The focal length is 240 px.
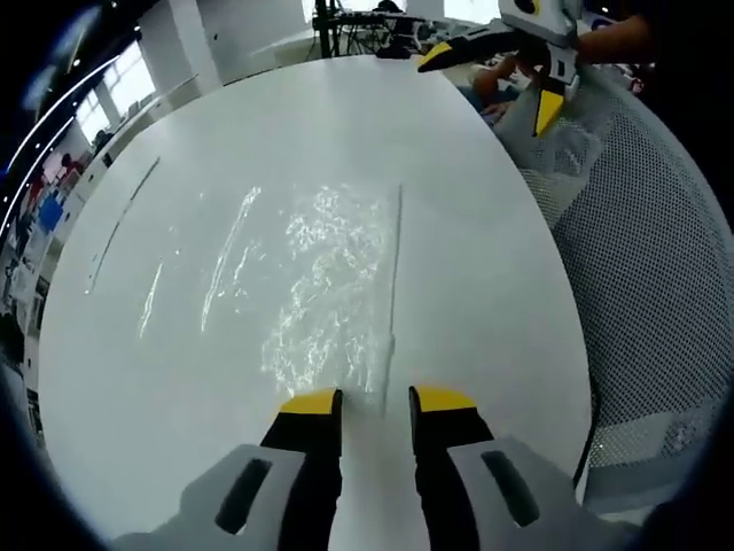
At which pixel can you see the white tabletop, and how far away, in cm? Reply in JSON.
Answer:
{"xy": [482, 264], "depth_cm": 15.9}

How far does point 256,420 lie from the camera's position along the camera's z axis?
0.386ft

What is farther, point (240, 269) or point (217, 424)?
point (240, 269)

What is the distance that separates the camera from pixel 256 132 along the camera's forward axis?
0.272 metres

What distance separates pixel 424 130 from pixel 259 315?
257 mm

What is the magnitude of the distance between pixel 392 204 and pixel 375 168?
0.167 feet

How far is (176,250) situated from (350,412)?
0.719 feet

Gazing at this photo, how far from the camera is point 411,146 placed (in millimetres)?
226

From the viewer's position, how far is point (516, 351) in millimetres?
130

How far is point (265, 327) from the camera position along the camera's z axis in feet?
0.479

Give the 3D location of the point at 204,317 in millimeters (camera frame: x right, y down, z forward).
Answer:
(-127, 31, 150)

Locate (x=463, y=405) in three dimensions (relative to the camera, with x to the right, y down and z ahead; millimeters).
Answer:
(37, 52, 83)

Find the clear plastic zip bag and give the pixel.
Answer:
(315, 287)

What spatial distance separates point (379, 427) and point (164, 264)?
0.240m

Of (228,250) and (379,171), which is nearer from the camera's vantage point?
(228,250)

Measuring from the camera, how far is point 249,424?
0.116m

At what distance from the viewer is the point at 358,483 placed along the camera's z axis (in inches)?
3.93

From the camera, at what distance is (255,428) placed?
0.115m
